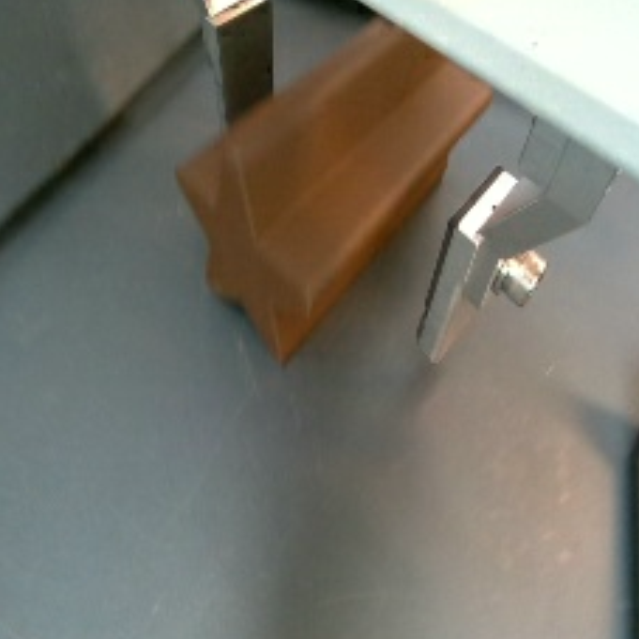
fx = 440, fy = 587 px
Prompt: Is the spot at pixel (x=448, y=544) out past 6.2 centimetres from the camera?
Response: yes

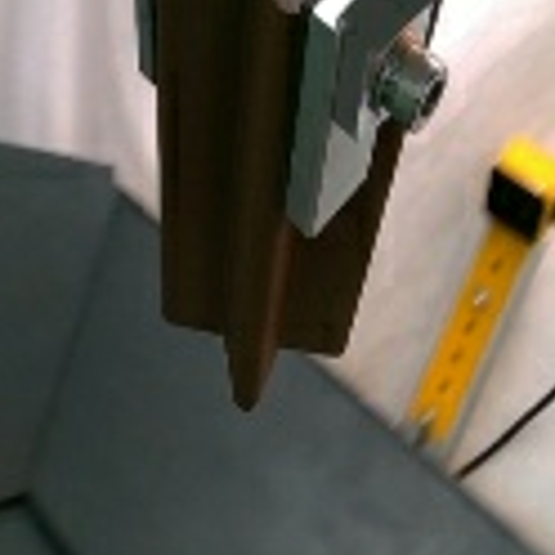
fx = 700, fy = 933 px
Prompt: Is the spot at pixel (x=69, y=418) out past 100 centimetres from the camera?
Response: no

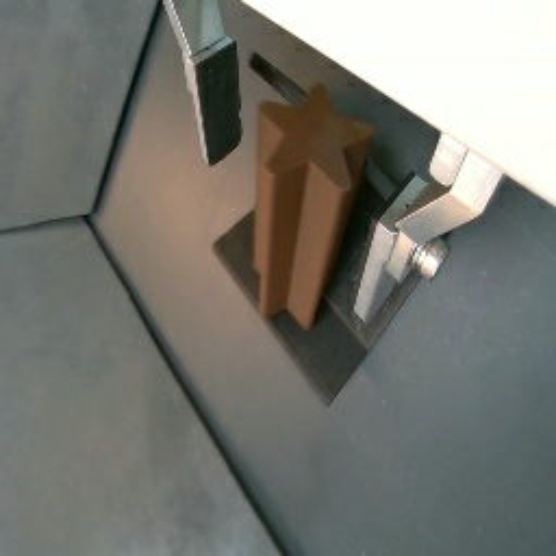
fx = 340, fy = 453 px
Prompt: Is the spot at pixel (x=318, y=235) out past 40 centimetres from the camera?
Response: no

